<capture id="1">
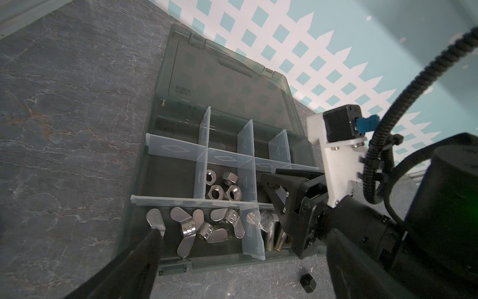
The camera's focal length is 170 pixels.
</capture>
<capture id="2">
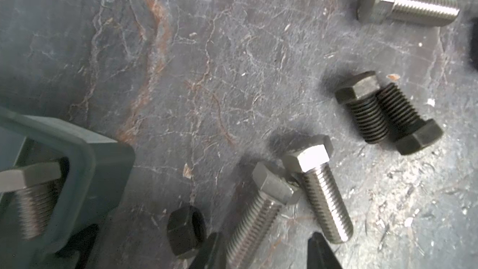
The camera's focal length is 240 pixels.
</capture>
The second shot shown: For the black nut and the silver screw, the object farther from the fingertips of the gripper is the silver screw.
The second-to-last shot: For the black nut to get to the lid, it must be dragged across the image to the left.
